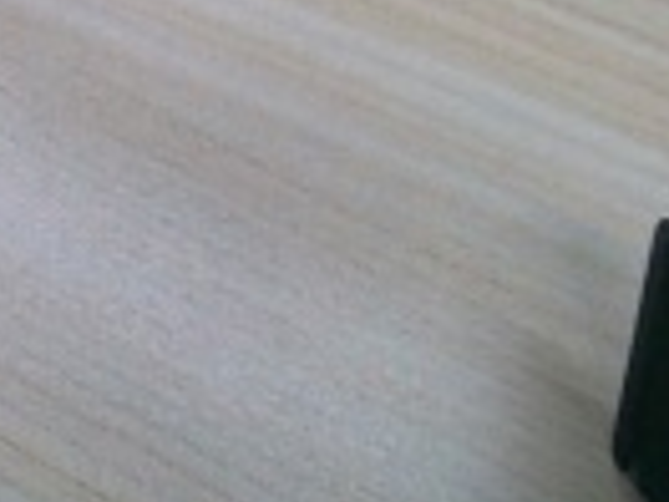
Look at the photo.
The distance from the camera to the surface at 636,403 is ten centimetres.
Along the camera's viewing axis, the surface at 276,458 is eleven centimetres out.
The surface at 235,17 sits twelve centimetres from the camera.
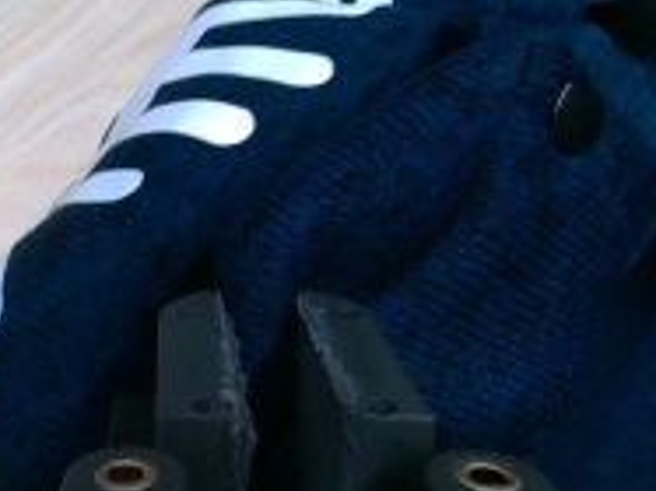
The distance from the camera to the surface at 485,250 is eleven centimetres.
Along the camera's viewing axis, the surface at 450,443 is ten centimetres out.
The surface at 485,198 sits twelve centimetres from the camera.
